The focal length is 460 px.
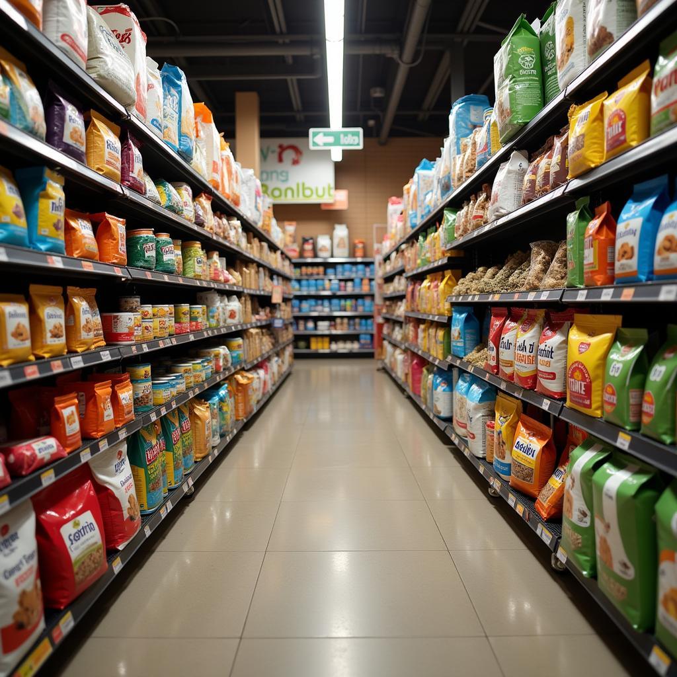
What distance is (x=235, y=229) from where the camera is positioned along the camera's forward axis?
4.07 meters

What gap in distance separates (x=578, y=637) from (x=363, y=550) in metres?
0.91

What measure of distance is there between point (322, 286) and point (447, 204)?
7055 millimetres

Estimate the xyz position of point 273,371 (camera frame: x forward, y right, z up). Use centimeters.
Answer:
(605, -86, -44)

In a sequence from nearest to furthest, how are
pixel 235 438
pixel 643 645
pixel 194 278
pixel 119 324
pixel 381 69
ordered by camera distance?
1. pixel 643 645
2. pixel 119 324
3. pixel 194 278
4. pixel 235 438
5. pixel 381 69

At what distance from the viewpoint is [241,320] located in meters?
4.28

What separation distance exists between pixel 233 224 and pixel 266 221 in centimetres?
181

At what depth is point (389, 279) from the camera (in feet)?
28.4

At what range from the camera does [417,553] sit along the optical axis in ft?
6.88

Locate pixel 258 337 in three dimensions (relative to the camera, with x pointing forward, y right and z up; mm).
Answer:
(5109, -892, 11)

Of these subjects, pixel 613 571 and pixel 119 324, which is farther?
pixel 119 324

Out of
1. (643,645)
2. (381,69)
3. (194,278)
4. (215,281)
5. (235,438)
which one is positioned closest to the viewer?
(643,645)

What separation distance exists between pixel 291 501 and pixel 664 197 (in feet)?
7.58

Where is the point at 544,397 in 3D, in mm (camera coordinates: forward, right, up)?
(2016, 910, -261)

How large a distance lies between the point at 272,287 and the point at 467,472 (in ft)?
12.5

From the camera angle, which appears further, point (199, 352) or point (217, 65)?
point (217, 65)

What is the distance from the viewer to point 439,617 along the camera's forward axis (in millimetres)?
1655

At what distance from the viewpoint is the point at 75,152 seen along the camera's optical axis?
1672 millimetres

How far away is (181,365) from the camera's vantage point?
2.82 m

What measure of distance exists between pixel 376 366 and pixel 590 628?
7.79 m

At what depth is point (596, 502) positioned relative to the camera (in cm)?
148

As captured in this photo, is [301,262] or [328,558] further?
[301,262]

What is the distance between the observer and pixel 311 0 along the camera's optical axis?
6332 mm
